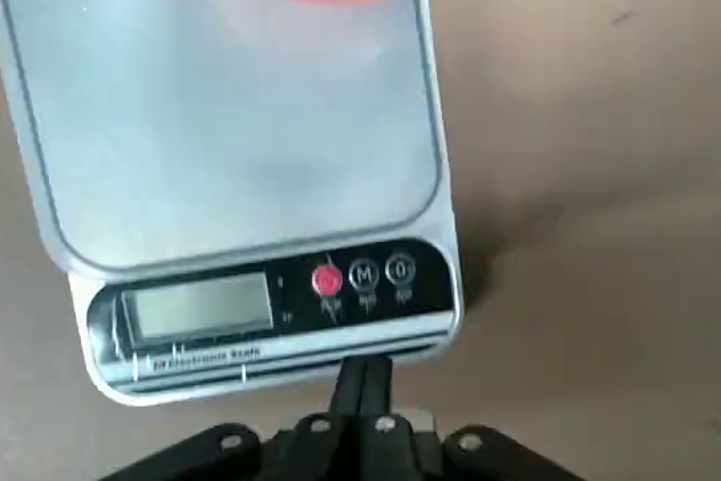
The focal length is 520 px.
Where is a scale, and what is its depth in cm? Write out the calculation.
Location: (237, 105)
Edges: (19, 153), (440, 102)
Apparent span = sqrt((440 - 19)^2 + (153 - 102)^2) = 424 px
Physical span ≈ 14.4 cm
Distance = focal length * physical span / apparent span = 520 * 14.4 / 424 = 17.7 cm
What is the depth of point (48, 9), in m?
0.167
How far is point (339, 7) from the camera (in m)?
0.178
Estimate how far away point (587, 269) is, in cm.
23.6
